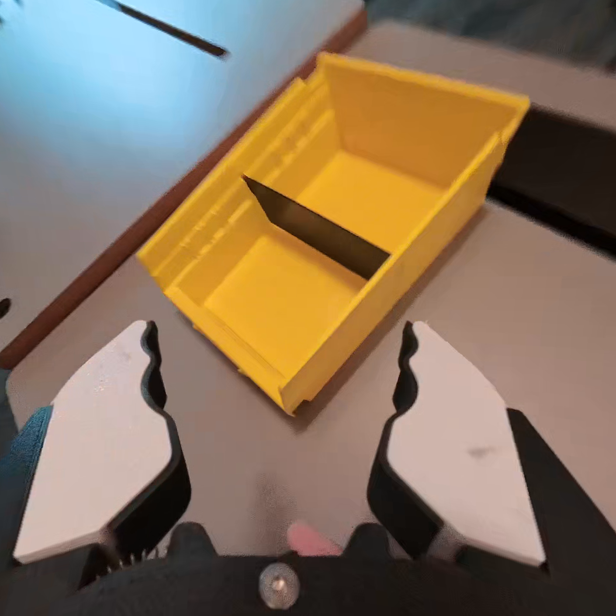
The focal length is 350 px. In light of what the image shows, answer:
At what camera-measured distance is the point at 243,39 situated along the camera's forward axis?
23.93 inches

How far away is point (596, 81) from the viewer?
40.8cm

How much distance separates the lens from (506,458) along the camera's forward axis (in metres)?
0.07

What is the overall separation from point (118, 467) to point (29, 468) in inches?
0.70

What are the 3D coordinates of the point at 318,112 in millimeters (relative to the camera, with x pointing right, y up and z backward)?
(7, 215, -419)

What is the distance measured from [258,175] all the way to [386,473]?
379 millimetres

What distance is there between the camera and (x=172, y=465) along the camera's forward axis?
6.6cm

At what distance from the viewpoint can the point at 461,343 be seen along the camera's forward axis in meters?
0.32

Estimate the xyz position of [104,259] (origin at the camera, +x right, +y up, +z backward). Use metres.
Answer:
(-0.294, 0.066, -0.487)

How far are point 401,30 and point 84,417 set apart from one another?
0.64 meters

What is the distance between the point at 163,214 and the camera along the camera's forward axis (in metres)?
0.51

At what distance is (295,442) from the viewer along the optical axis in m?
0.32

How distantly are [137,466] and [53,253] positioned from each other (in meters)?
0.59

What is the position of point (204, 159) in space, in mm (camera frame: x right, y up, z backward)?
(-150, 206, -509)

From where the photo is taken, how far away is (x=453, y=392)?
92mm

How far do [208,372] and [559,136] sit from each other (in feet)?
1.41

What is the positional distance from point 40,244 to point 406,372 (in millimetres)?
645

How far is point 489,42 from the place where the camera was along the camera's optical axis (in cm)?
154.7
